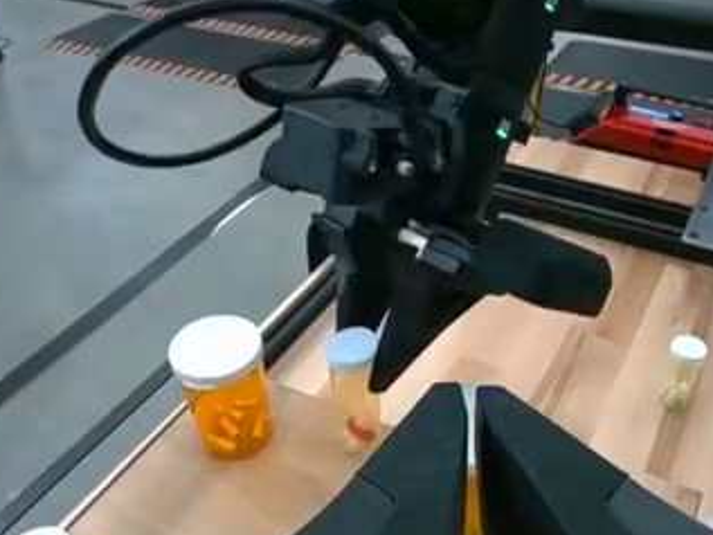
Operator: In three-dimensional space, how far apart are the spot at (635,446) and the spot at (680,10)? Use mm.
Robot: Approximately 604 millimeters
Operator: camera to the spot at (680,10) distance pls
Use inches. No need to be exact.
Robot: Approximately 35 inches
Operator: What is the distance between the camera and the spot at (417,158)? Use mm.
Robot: Approximately 301 millimeters
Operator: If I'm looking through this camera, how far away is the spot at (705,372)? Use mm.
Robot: Approximately 598 millimeters
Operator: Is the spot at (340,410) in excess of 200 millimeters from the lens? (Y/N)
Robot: Y
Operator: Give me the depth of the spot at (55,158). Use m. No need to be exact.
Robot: Approximately 2.80 meters
